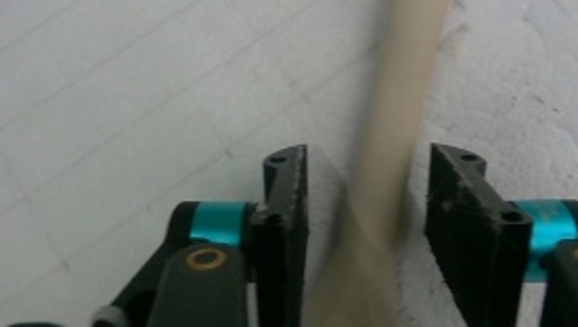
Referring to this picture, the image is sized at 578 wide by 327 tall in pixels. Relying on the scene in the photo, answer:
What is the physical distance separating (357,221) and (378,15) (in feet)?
0.177

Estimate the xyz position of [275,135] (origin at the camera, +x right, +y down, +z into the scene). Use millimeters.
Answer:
(-3, -7, 114)

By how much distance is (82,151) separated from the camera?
119 millimetres

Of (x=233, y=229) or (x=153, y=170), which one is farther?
(x=153, y=170)

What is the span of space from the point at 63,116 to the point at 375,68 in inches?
3.20

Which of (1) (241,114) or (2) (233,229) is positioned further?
(1) (241,114)

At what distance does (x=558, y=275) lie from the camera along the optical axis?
0.200ft

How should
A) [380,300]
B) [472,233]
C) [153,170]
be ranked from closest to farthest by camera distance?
[472,233], [380,300], [153,170]

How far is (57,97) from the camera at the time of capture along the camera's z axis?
0.403 ft

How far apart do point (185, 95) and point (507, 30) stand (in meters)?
0.084

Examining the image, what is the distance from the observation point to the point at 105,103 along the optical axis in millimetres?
121

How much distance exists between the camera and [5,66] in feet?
0.415

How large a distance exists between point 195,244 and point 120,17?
0.078 metres

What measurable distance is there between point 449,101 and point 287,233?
0.211 feet

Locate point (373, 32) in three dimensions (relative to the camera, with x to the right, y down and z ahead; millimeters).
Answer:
(22, -34, 117)

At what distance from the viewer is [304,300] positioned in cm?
9.4

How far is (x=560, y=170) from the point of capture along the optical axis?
105 mm

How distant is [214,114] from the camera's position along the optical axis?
4.62 inches

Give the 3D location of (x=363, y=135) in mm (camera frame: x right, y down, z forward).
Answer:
(18, -7, 112)

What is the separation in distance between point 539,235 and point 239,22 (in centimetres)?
8.8

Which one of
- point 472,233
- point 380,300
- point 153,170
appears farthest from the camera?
point 153,170

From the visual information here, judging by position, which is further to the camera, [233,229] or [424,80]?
[424,80]

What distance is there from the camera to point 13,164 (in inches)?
4.76
